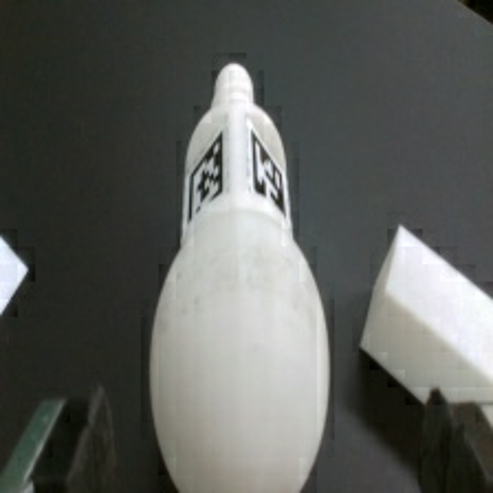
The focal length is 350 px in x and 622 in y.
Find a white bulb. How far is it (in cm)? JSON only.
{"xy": [243, 331], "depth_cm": 9.5}
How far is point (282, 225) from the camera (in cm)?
12.1
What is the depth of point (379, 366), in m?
0.158
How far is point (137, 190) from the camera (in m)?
0.180
